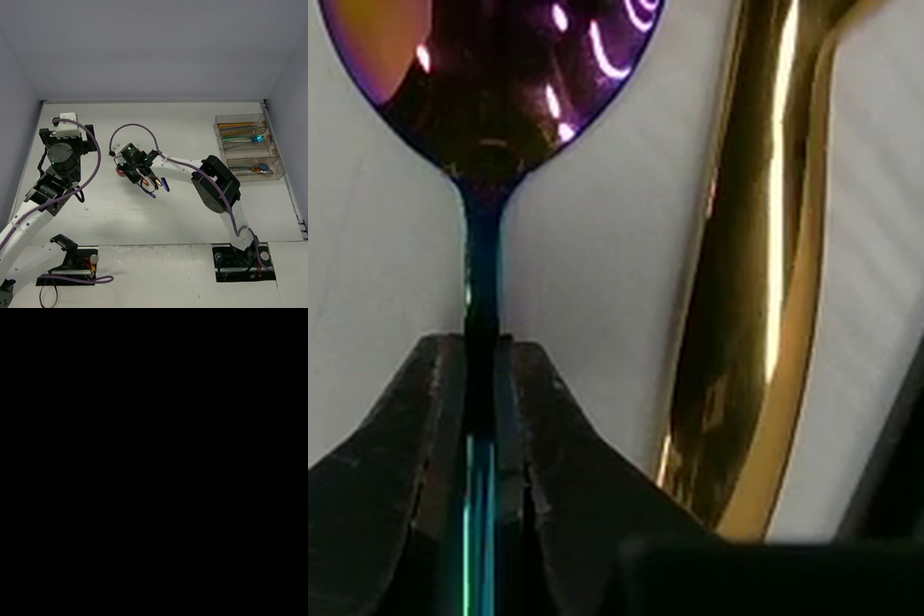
how far between pixel (739, 508) and the gold knife near (819, 1)
Report lengths in cm.
6.6 centimeters
How far does pixel (769, 133) lie from the point of view of this shot? Report lengths in cm.
13.9 centimeters
How far apart are pixel (769, 133) and pixel (824, 284) in real space, point to point? Report lengths in cm.
2.2 centimeters
I'm wondering how far pixel (595, 157) is from pixel (683, 190). Report lengths in cm.
1.2 centimeters
How far away from the viewer does the gold knife near (819, 1) sit? Report lengths in cm.
13.3 centimeters
What is the depth value of pixel (683, 190)? Report lengths in cm.
14.4 centimeters
